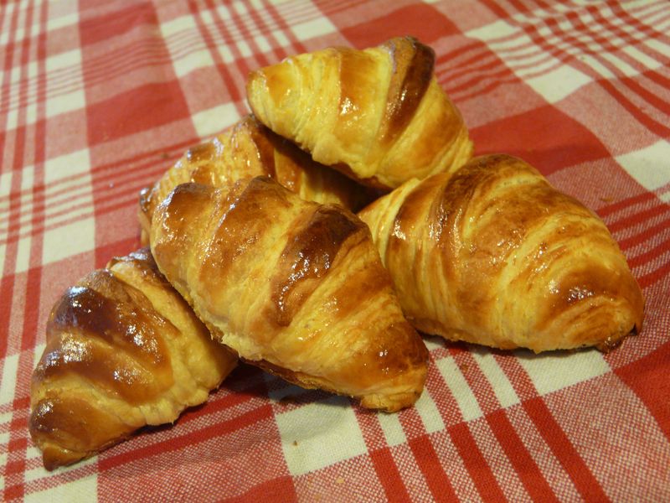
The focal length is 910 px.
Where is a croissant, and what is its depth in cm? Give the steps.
Location: (505, 261)
Opposite edges: (362, 210), (641, 311)
Apparent span = √((641 − 362)² + (311 − 210)²) = 297 px
True span ≈ 10.0 cm
Distance from the camera = focal length × true span ÷ apparent span = 910 × 10.0 ÷ 297 = 30.6 cm
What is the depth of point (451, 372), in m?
0.324
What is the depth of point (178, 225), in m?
0.308
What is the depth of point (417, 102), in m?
0.341
